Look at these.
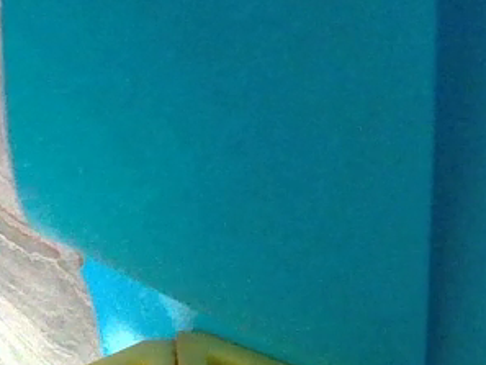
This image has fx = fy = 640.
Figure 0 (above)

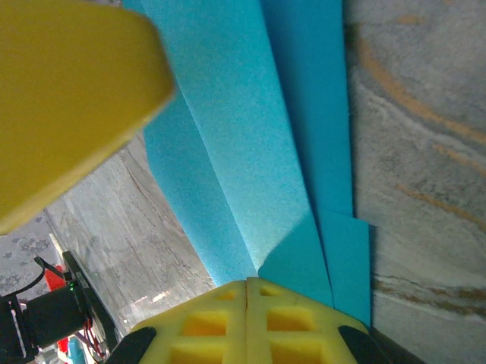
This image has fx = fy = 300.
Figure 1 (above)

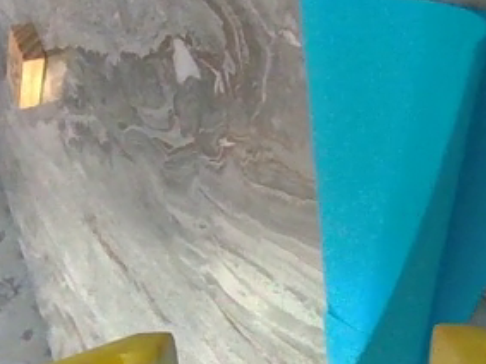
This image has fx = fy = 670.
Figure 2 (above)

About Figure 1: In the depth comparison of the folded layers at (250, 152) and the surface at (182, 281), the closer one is the folded layers at (250, 152).
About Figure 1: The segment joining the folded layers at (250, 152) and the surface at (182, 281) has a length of 8.9 cm.
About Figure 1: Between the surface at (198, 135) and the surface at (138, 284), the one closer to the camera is the surface at (198, 135).
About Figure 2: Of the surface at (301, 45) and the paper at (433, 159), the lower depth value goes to the paper at (433, 159).
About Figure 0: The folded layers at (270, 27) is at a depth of 6.5 cm.
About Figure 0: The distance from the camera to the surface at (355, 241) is 6.6 cm.
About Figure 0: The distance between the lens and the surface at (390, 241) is 6.4 cm.
